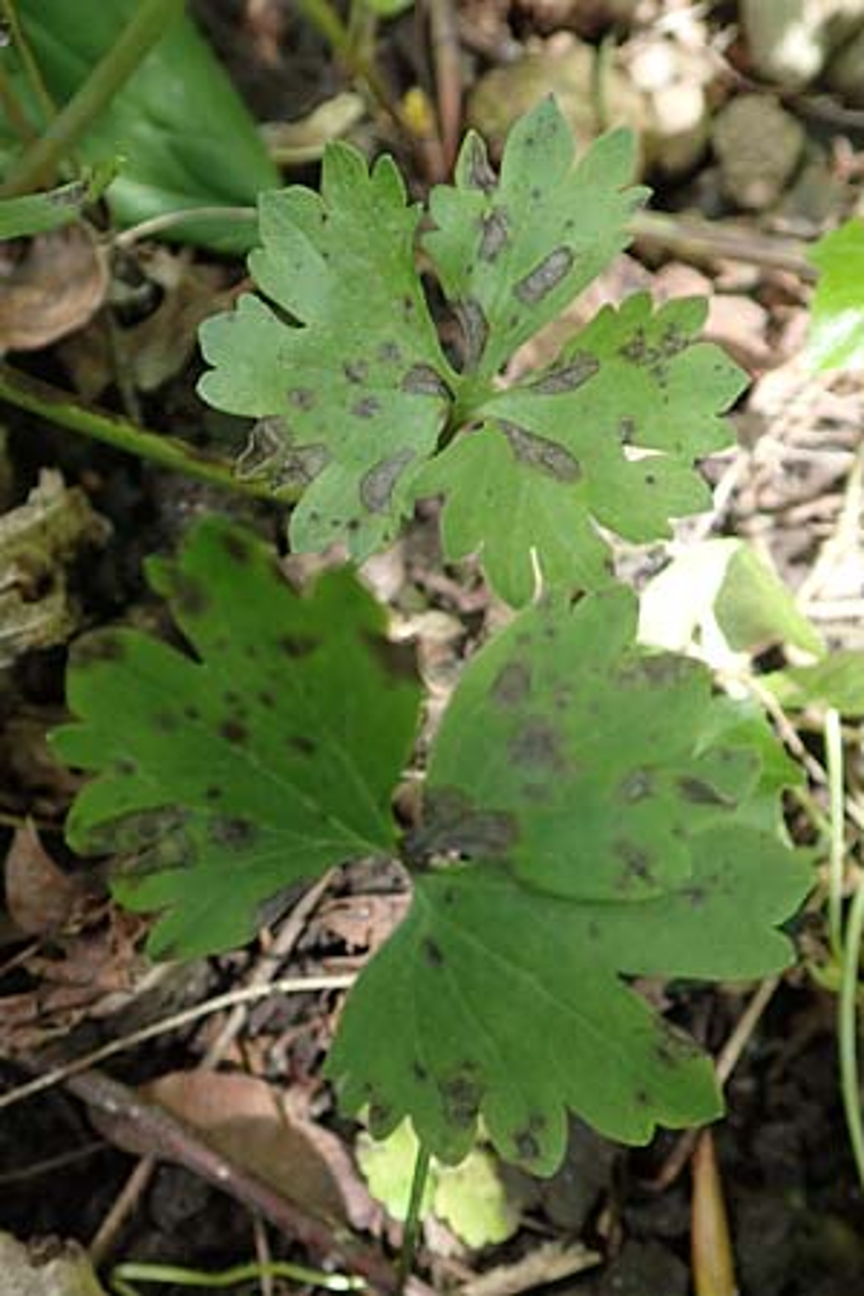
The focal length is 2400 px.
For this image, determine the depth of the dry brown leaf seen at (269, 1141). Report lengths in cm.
25.6
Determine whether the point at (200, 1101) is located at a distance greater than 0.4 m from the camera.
No
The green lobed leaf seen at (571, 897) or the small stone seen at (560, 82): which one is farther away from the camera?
small stone
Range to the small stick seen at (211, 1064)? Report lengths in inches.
10.2
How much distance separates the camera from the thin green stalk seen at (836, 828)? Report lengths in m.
0.262
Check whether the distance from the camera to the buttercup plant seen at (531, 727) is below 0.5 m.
Yes
